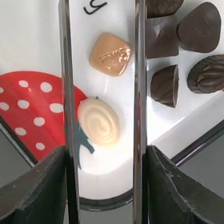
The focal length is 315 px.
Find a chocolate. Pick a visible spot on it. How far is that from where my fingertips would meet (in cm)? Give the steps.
Where the fingertips would meet: at (106, 151), depth ≈ 14.9 cm
Chocolate: at (201, 26), depth ≈ 21.4 cm
Forward = object depth − fingertip depth = 21.4 − 14.9 = 6.5 cm
Right of the fingertips ≈ 6.4 cm
Down from the fingertips ≈ -7.6 cm
Distance = √(forward² + right² + down²) = √(6.5² + 6.4² + (-7.6)²) = 11.9 cm
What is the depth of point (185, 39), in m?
0.21
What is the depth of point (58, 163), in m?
0.12
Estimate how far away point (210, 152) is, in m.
0.25
